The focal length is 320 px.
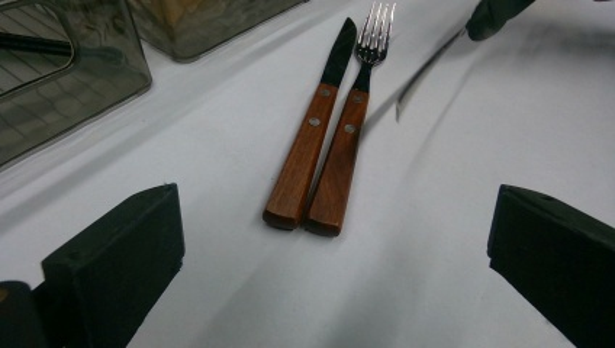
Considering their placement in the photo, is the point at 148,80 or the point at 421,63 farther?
the point at 421,63

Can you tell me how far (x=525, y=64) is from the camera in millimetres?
249

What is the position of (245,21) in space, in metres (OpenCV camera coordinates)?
(-0.043, -0.110, 0.226)

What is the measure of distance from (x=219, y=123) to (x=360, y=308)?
11.7 centimetres

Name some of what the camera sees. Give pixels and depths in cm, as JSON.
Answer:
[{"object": "knife", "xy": [312, 131], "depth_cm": 16.3}]

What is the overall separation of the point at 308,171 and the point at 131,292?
0.309ft

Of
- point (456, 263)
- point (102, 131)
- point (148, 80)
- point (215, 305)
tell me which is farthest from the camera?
point (148, 80)

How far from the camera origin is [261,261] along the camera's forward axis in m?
0.127

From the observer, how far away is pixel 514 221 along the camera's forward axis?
3.01 inches

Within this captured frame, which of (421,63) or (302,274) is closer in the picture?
(302,274)

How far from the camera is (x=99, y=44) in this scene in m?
0.148

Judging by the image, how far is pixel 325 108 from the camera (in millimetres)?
176

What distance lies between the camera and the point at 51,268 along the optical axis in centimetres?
5.1

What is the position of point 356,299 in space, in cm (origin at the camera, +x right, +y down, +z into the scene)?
(1.9, 4.9, 12.1)

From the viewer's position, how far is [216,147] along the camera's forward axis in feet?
0.532

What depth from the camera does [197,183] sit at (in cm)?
14.7

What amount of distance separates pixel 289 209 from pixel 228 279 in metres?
0.036

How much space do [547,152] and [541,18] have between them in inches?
8.23
